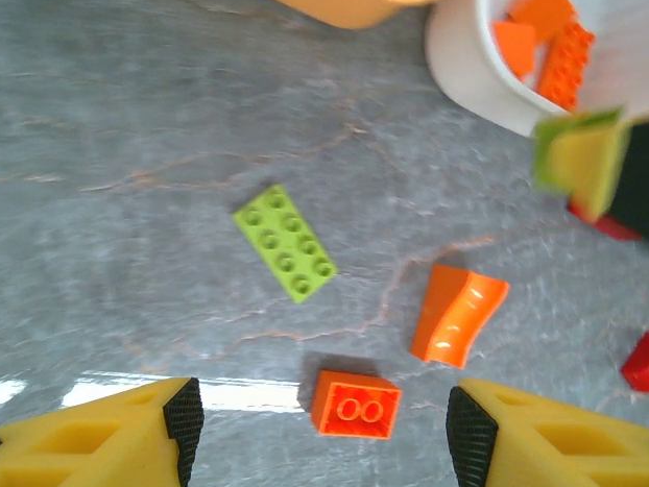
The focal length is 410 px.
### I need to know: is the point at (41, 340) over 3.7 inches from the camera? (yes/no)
yes

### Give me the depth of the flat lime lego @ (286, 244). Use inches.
9.1

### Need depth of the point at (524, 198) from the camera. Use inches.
12.1

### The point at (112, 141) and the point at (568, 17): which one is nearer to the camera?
point at (112, 141)

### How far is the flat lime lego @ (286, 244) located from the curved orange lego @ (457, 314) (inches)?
4.7

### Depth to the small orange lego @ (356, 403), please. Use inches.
9.6

